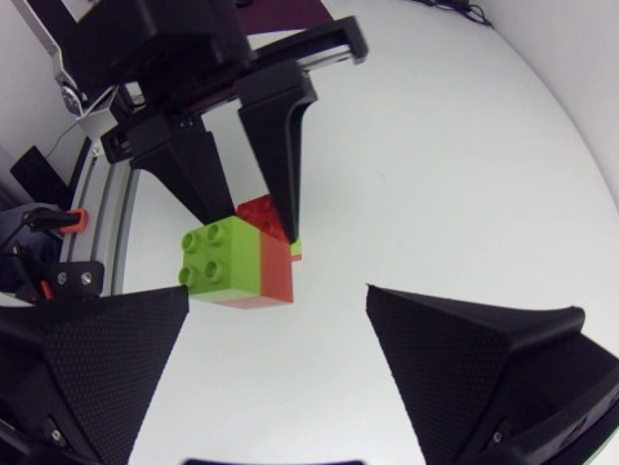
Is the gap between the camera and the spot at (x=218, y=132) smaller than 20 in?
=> yep
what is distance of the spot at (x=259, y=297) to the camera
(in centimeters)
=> roughly 13.0 cm
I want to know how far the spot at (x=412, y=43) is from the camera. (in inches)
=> roughly 19.6 in
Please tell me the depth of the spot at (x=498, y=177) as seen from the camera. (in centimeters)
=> roughly 35.6 cm
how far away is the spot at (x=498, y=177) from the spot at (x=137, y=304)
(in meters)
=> roughly 0.442 m
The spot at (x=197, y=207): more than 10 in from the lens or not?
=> nope
